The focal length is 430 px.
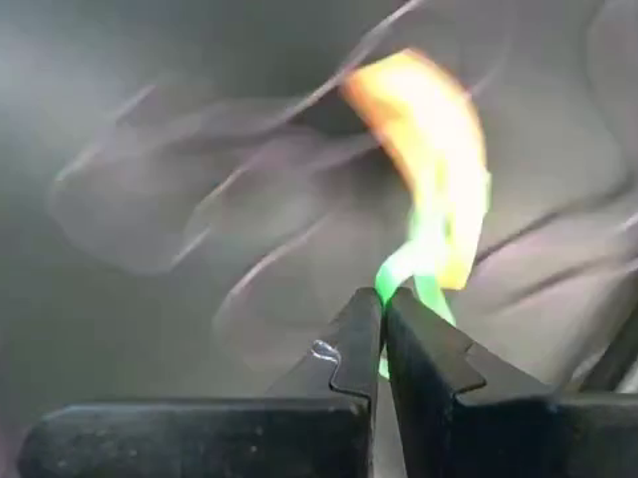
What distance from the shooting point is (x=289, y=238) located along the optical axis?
162mm

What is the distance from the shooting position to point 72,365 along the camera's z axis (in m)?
0.183

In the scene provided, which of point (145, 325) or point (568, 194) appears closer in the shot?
point (568, 194)

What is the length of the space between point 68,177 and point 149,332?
2.61 inches

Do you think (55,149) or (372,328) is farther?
(55,149)

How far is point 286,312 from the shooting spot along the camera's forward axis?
17.4cm

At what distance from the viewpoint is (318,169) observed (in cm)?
15.3

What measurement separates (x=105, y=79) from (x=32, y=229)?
0.062m

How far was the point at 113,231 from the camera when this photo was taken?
0.529ft

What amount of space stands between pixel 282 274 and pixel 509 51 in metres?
0.112

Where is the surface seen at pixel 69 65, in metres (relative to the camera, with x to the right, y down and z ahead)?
(-0.079, -0.055, 0.140)

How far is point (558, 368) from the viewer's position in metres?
0.186

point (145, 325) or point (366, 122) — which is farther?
point (145, 325)

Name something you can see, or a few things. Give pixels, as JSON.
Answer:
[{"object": "green band", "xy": [410, 271]}, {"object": "orange band", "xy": [436, 133]}]

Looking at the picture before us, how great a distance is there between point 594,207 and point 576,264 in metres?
0.024

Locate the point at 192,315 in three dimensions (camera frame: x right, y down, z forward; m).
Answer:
(-0.050, 0.030, 0.174)

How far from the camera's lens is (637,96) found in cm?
14.2

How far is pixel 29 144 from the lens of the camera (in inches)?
5.88
